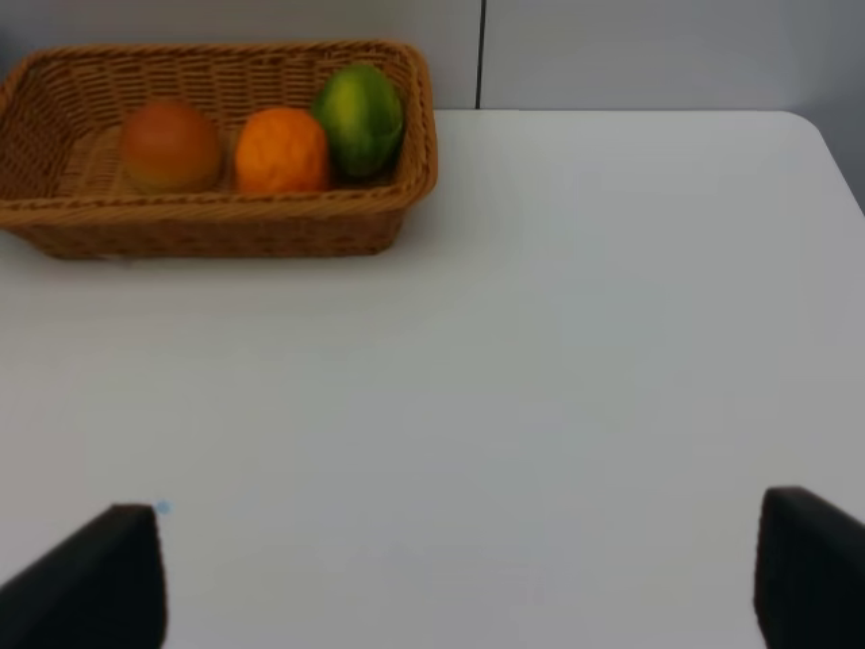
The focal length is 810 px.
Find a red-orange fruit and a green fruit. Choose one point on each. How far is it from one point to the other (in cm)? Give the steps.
Red-orange fruit: pixel (169, 143), depth ≈ 53.2 cm
Green fruit: pixel (361, 121), depth ≈ 53.8 cm
Difference across the image ≈ 12.5 cm
Depth difference = 53.8 - 53.2 = 0.6 cm
Distance = sqrt(difference across the image^2 + depth difference^2) = sqrt(12.5^2 + 0.6^2) = 12.5 cm
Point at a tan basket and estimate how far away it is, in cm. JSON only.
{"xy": [204, 230], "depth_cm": 50.3}
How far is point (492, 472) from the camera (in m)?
0.430
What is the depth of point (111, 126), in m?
0.623
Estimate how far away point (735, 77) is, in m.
0.635
